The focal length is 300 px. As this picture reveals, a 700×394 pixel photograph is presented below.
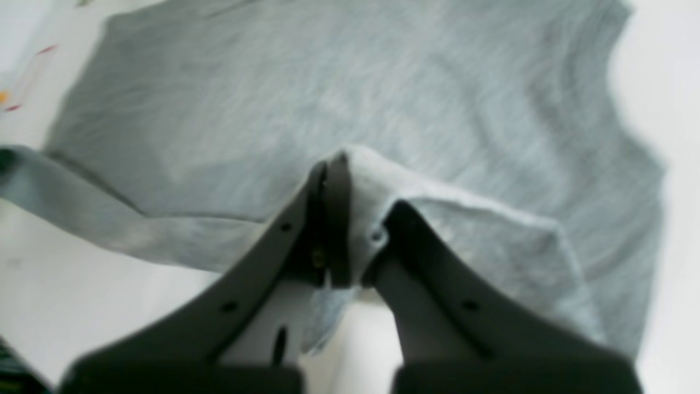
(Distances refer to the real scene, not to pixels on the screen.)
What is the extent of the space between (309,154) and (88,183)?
0.978 feet

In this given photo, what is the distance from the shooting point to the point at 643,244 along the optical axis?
179mm

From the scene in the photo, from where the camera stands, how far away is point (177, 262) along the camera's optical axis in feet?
0.929

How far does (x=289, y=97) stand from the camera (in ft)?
1.060

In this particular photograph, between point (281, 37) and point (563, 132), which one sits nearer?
point (563, 132)

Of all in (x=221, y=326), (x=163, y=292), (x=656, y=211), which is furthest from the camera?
(x=163, y=292)

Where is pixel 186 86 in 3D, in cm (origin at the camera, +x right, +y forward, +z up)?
(-21.1, 38.3, 14.3)

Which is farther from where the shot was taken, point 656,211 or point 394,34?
point 394,34

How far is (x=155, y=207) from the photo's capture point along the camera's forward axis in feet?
1.051

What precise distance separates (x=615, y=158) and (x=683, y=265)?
74 millimetres

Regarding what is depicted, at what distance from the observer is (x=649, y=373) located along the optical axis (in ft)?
0.522

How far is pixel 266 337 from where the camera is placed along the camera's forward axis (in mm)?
62

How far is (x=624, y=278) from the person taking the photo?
17.6cm

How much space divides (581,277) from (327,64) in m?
0.288

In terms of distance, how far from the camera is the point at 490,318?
0.177ft

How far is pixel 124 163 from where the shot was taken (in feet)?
1.198

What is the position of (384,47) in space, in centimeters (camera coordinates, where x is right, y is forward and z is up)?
(3.4, 30.1, 15.1)

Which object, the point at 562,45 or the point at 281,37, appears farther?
the point at 281,37

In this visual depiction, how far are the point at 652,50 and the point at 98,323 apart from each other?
0.524 metres

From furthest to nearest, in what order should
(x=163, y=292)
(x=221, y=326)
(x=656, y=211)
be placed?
(x=163, y=292), (x=656, y=211), (x=221, y=326)

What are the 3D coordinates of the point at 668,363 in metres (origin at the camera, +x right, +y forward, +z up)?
(0.172, 0.158, -0.090)

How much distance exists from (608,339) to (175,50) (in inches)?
21.61

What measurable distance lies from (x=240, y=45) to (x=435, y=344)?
1.376ft
